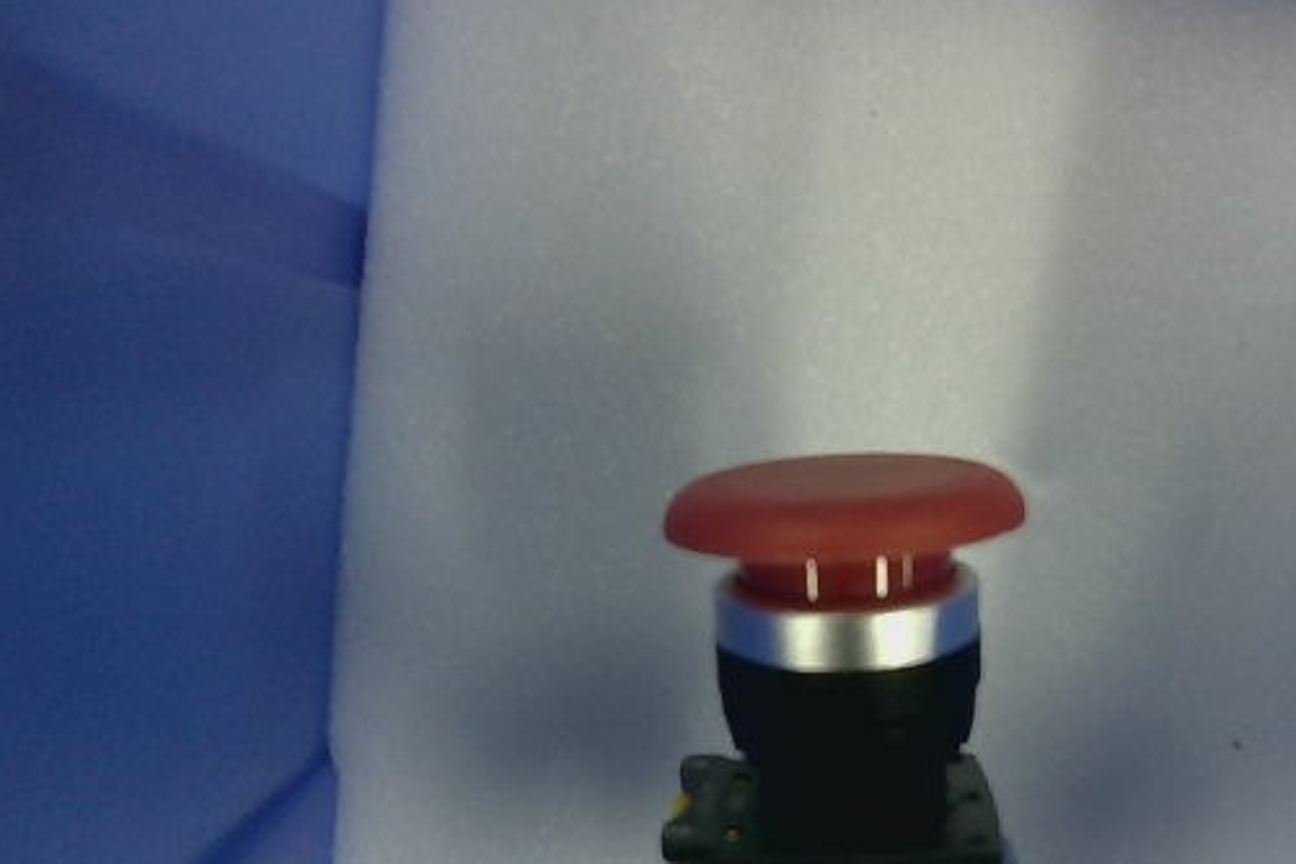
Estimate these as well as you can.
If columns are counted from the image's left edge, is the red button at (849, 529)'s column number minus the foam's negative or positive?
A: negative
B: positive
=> A
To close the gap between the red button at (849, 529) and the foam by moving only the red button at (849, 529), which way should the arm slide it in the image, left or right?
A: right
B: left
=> A
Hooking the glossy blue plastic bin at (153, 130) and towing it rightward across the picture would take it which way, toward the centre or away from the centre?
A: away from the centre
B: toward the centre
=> B
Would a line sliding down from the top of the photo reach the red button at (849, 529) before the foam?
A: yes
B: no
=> B
